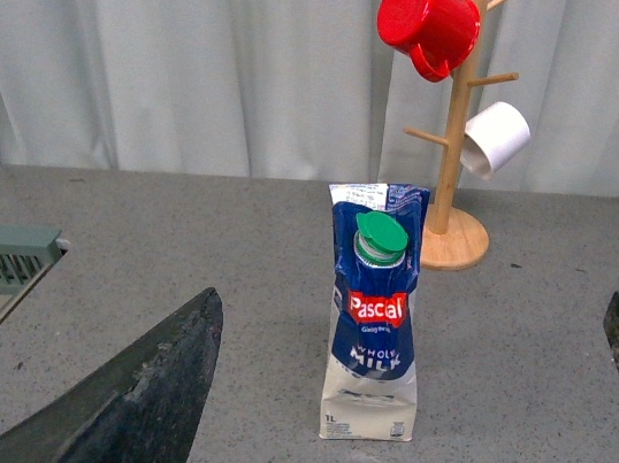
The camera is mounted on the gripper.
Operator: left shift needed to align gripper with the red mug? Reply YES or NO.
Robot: NO
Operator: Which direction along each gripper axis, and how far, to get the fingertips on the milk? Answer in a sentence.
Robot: Shift 0.8 centimetres to the left, 13.0 centimetres down and 12.0 centimetres forward.
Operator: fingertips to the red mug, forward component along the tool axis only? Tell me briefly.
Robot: 33.6 centimetres.
